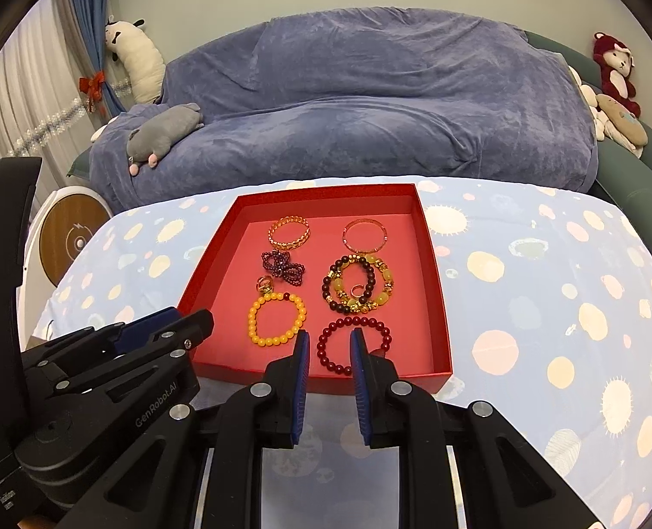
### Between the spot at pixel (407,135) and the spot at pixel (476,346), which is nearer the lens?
the spot at pixel (476,346)

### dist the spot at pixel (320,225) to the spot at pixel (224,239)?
127 millimeters

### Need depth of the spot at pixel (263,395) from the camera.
73 millimeters

